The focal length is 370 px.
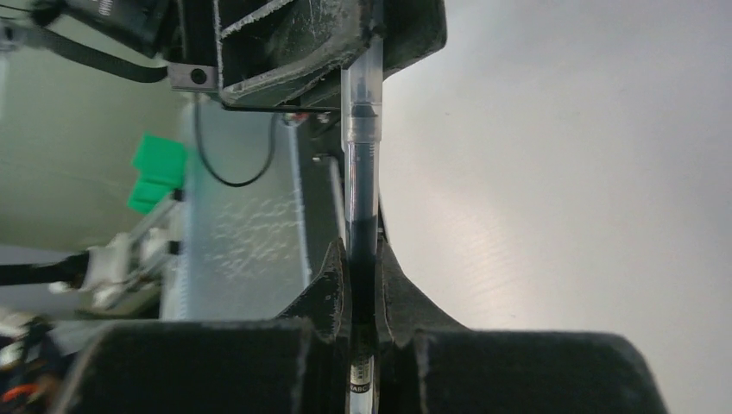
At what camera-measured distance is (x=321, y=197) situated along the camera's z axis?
18.28 inches

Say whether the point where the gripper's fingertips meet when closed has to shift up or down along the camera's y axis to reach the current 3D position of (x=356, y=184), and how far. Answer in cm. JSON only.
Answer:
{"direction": "up", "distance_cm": 2.3}

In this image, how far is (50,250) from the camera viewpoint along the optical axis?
180.4cm

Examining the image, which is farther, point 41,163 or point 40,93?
point 41,163

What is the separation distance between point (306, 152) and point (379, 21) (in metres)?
0.428

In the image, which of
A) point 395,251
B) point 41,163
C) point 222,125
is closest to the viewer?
point 395,251

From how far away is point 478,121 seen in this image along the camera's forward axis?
0.339m

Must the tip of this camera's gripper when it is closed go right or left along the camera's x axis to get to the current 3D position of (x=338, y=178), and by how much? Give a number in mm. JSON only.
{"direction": "left", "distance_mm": 35}

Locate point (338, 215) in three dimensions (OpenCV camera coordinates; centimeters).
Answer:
(-3.5, 1.0, 43.5)

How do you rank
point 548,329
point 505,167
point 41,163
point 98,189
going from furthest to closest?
point 98,189, point 41,163, point 505,167, point 548,329

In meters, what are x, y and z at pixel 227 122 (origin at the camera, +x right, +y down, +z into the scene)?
(-0.276, -0.166, 0.723)

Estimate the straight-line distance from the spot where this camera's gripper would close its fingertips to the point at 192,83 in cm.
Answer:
9.1

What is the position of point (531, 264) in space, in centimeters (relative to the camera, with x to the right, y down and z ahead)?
(12.2, 4.3, 27.9)

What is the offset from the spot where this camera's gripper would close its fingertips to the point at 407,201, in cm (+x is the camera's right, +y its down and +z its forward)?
(4.0, -2.2, 22.5)

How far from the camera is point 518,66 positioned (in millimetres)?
325

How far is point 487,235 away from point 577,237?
2.70 inches

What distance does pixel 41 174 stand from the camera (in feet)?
5.252

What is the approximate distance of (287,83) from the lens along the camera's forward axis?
12.6 cm

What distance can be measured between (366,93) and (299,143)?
0.439 metres

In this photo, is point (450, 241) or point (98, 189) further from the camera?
point (98, 189)

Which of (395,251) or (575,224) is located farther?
(395,251)

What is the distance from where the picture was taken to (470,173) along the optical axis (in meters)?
0.332

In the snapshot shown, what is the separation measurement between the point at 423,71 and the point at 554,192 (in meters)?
0.200

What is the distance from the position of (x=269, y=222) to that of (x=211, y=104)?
420 millimetres

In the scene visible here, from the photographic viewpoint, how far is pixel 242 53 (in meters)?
0.131

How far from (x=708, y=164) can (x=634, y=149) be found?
40 millimetres

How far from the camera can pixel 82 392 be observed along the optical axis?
3.1cm
